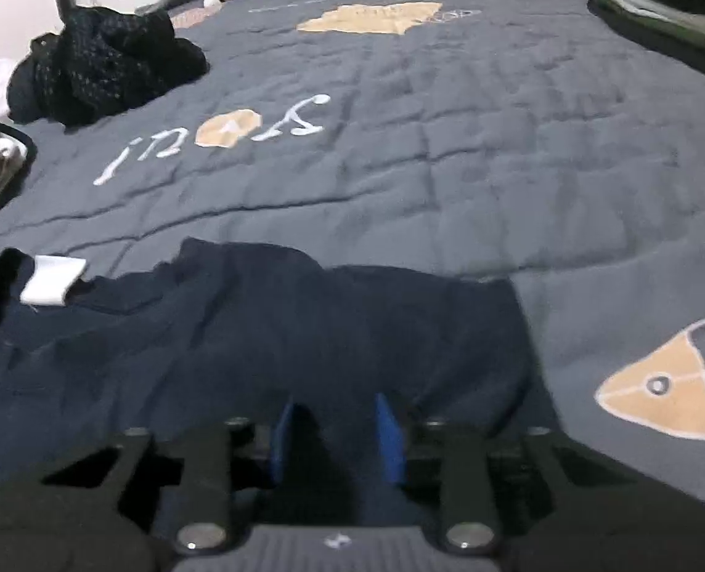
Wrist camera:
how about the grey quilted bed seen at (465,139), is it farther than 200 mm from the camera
Yep.
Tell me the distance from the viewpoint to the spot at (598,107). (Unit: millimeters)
275 mm.
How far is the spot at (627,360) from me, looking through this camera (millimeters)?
141 mm.
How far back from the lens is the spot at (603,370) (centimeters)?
14.2 cm.
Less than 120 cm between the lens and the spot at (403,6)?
Yep.
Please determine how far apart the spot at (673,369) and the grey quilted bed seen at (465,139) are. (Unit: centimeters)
18.8 cm.
